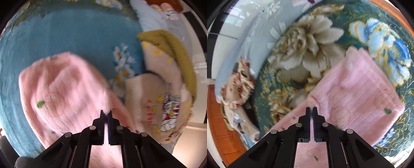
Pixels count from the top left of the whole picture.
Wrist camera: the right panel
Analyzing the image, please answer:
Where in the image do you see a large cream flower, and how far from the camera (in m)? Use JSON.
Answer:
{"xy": [308, 48], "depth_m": 0.190}

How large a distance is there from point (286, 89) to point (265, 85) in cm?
11.5

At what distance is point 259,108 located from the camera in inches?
11.81

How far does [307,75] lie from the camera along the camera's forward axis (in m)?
0.189

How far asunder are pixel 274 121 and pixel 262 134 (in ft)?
0.619

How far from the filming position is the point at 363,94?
0.114 m

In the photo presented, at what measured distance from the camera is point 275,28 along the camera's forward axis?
200 millimetres

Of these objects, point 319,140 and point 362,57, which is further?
point 362,57

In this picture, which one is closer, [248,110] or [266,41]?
[266,41]

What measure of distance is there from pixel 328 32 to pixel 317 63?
0.090 meters

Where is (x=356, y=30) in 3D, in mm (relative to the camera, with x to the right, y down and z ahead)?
(110, -138, 127)

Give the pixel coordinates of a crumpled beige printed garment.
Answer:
[236,88]

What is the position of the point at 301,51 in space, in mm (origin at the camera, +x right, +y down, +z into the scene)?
(-22, -101, 198)

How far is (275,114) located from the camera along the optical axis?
0.243 metres

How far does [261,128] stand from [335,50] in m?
0.442

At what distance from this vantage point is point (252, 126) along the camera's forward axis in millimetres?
272

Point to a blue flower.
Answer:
[388,42]

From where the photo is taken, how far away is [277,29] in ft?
0.663

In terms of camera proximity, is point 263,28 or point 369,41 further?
point 263,28

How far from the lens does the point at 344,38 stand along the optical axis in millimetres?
144
